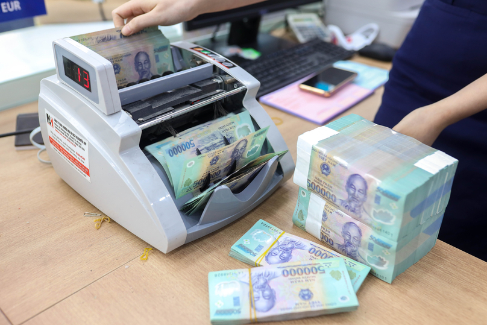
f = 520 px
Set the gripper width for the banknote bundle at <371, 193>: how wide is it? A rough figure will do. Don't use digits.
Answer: One hundred sixty-five millimetres.
